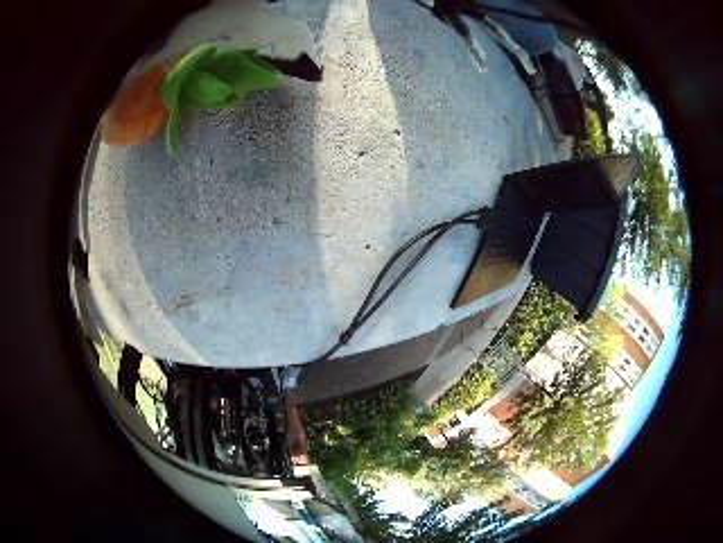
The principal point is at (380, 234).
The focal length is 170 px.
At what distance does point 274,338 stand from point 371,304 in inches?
4.77

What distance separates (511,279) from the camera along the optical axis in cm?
41.9

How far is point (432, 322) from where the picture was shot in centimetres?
30.8

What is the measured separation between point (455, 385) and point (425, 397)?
4.210 ft

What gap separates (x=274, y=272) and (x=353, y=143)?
124 mm

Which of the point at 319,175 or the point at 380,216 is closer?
the point at 319,175

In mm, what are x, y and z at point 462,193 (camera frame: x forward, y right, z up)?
(190, 104, 68)

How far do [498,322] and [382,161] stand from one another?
3.945 metres

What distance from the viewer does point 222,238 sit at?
101mm

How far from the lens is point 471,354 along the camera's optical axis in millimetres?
2872

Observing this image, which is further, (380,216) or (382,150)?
(380,216)

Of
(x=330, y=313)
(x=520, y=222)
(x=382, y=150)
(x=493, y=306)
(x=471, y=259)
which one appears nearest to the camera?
(x=382, y=150)

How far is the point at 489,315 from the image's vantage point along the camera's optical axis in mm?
2245

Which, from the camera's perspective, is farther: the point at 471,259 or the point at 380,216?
the point at 471,259

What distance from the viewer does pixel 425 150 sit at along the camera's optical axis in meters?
0.146

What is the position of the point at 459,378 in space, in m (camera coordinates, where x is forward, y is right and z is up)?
(3.621, 2.235, -3.512)

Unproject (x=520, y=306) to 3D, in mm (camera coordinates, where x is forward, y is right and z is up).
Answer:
(3110, 3354, -1334)

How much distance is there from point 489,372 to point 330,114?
5267mm

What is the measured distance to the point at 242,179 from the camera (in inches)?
3.66

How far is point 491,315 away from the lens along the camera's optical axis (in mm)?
2301

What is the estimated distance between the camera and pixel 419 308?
26.0cm

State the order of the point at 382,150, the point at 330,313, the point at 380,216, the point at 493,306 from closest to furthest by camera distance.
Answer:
the point at 382,150
the point at 380,216
the point at 330,313
the point at 493,306

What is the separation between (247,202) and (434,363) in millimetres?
2602
